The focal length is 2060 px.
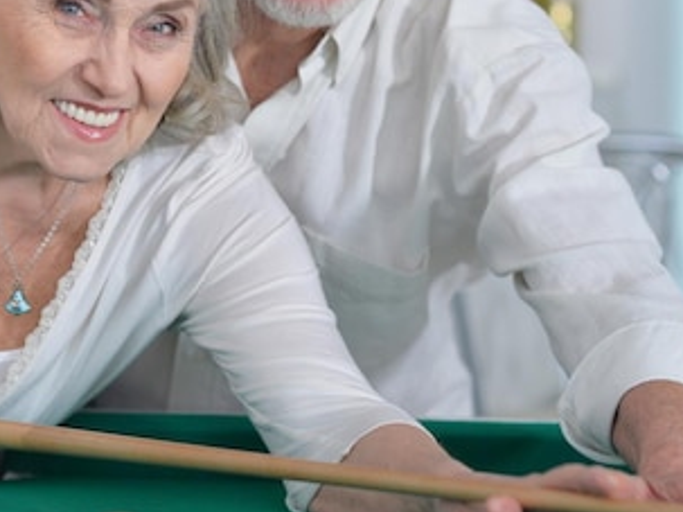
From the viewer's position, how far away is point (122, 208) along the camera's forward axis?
1905mm

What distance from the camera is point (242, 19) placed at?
2.16 meters

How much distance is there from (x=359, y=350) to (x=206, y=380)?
0.64 ft

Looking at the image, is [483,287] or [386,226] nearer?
[386,226]

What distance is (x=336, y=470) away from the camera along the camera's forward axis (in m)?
1.45

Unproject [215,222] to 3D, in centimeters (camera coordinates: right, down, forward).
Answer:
(-12, -3, 188)

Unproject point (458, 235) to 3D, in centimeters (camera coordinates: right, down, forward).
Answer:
(13, -2, 226)

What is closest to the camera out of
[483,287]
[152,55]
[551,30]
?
[152,55]

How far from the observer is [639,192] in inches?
163

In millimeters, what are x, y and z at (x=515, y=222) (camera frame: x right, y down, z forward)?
(164, -32, 1954)

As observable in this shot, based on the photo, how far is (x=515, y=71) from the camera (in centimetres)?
207

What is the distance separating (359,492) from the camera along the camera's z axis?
63.4 inches

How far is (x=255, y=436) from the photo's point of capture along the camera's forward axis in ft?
6.05

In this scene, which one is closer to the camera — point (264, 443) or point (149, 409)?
point (264, 443)

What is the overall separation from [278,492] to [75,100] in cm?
38

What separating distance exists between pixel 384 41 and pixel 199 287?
0.43m

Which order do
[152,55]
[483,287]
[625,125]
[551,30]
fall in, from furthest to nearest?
[625,125] > [483,287] > [551,30] > [152,55]

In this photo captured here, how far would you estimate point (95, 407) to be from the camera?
2219mm

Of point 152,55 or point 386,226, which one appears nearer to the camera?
point 152,55

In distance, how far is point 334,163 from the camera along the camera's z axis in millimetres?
2209

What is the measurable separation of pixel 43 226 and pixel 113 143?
0.55 ft

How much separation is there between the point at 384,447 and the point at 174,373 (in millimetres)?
656

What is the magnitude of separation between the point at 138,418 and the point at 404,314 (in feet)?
1.72
